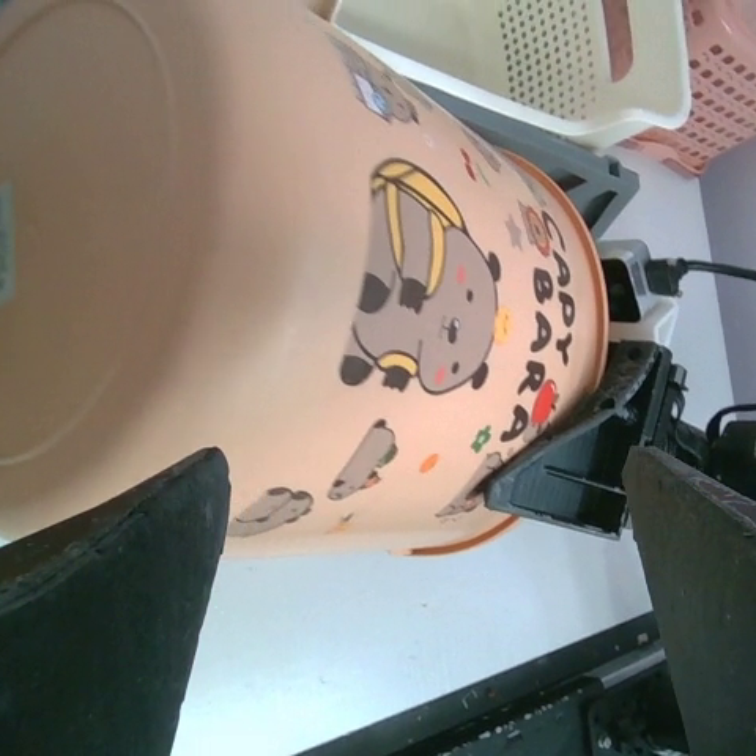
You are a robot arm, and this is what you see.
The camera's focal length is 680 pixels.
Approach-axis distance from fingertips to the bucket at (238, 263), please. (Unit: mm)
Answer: In the gripper's forward direction, the gap from the tips to the bucket at (238, 263) measures 47 millimeters.
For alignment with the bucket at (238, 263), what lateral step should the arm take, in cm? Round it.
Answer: The arm's lateral step to align the jaws with the bucket at (238, 263) is 5 centimeters left.
